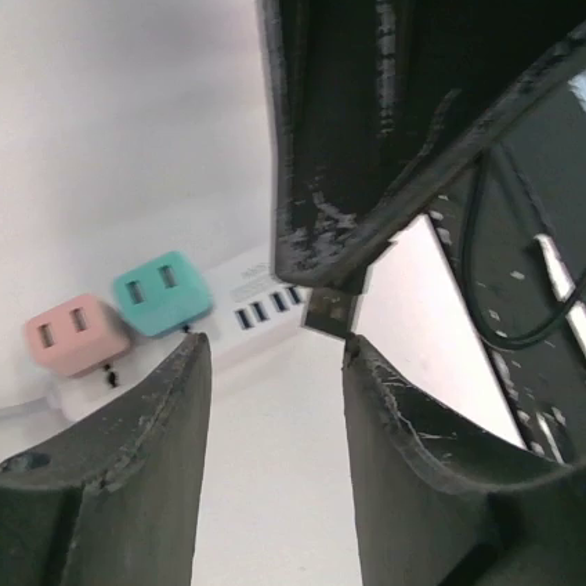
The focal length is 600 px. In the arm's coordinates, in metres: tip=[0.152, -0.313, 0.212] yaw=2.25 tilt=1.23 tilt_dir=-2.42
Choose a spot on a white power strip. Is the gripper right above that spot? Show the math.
White power strip: at (252, 321)
Going straight down, the gripper lands at: (323, 425)
Gap right in the image ≈ -0.036 m
Gap up in the image ≈ 0.055 m
Image right, in the arm's axes = (cos(yaw), sin(yaw)) = (cos(2.25), sin(2.25)) = (-0.628, 0.778)
Image up, in the arm's axes = (-sin(yaw), cos(yaw)) = (-0.778, -0.628)
Move = gap right × image right + gap up × image up = -0.036 × (-0.628, 0.778) + 0.055 × (-0.778, -0.628) = (-0.020, -0.063) m
New position = tip + move = (0.152, -0.313) + (-0.020, -0.063) = (0.132, -0.376) m
Distance to move = √((-0.020)² + (-0.063)²) = 0.066 m
Lined up (within 0.02 m)? 0.066 ≥ 0.02, so no
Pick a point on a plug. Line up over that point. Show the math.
Plug: at (78, 339)
Going straight down, the gripper lands at: (323, 425)
Gap right in the image ≈ -0.116 m
Gap up in the image ≈ 0.036 m
Image right, in the arm's axes = (cos(yaw), sin(yaw)) = (cos(2.25), sin(2.25)) = (-0.628, 0.778)
Image up, in the arm's axes = (-sin(yaw), cos(yaw)) = (-0.778, -0.628)
Move = gap right × image right + gap up × image up = -0.116 × (-0.628, 0.778) + 0.036 × (-0.778, -0.628) = (0.045, -0.113) m
New position = tip + move = (0.152, -0.313) + (0.045, -0.113) = (0.197, -0.426) m
Distance to move = √(0.045² + (-0.113)²) = 0.122 m
Lined up before the move (within 0.02 m)? 0.122 ≥ 0.02, so no
